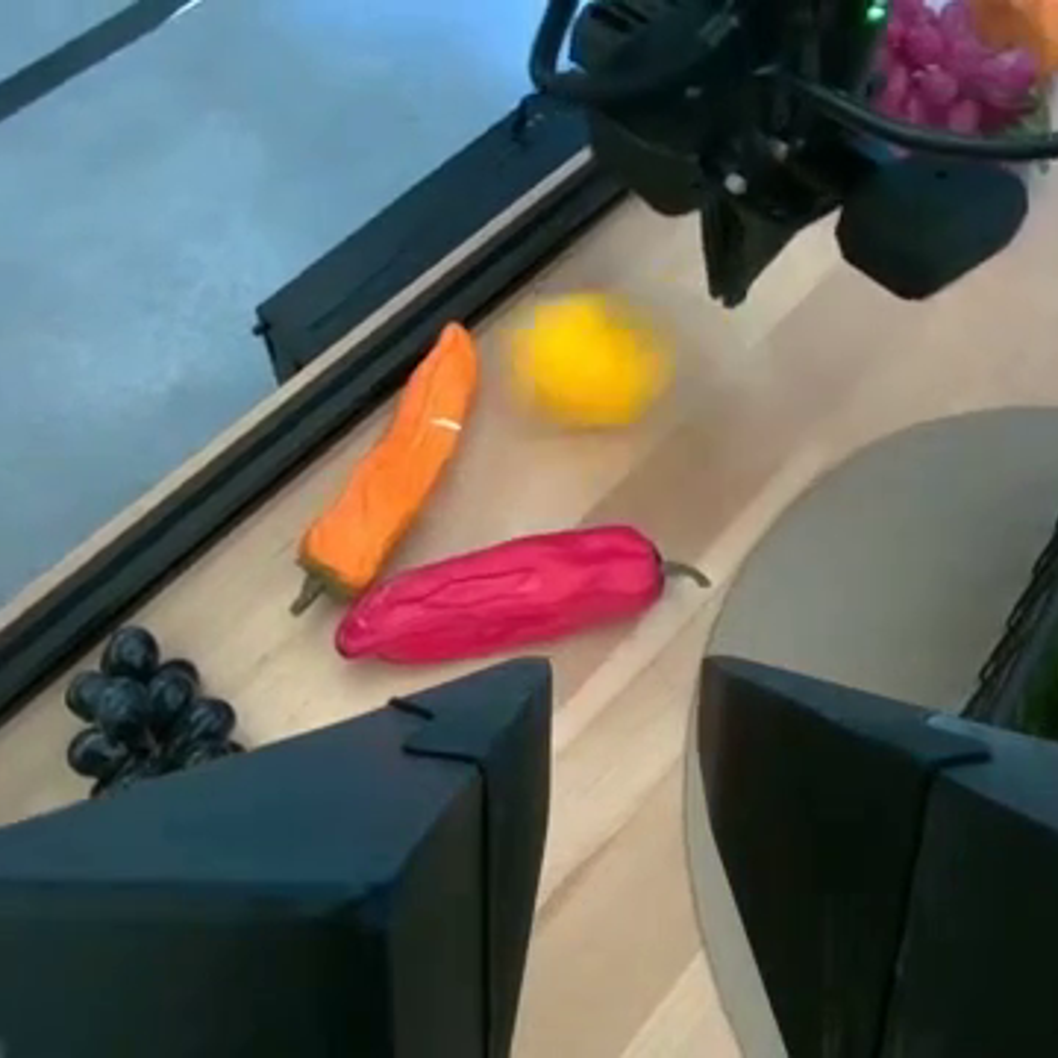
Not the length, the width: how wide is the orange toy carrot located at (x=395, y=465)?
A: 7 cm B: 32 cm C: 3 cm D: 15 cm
C
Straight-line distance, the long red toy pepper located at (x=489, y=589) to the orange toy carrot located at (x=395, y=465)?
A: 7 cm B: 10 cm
A
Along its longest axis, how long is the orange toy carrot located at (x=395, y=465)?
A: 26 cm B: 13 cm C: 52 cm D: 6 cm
B
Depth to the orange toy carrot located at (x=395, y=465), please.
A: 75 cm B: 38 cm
B
